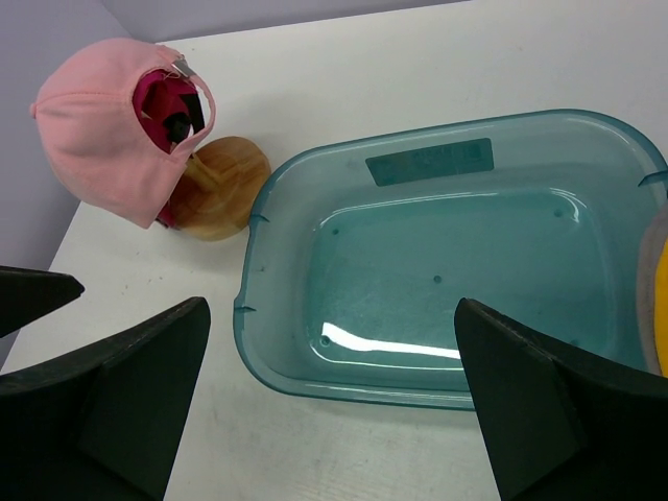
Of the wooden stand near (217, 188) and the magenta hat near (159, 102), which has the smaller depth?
Between the wooden stand near (217, 188) and the magenta hat near (159, 102), the one closer to the camera is the magenta hat.
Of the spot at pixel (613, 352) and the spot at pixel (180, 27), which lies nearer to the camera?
From the camera's viewpoint, the closer of the spot at pixel (613, 352) and the spot at pixel (180, 27) is the spot at pixel (613, 352).
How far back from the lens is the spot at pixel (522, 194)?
The picture puts the spot at pixel (522, 194) at a depth of 41.6 centimetres.
